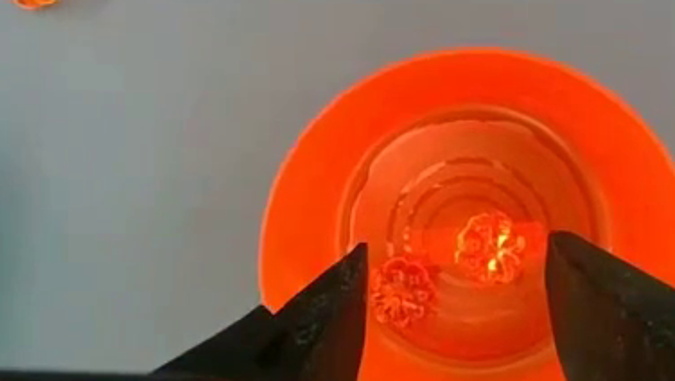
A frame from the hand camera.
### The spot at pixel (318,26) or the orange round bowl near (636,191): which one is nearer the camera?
the orange round bowl near (636,191)

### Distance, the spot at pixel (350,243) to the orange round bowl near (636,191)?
9.1cm

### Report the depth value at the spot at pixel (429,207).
19.5cm

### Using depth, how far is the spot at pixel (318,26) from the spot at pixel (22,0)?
10.7cm

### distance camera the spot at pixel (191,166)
21.6cm

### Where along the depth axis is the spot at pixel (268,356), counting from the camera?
6.2cm

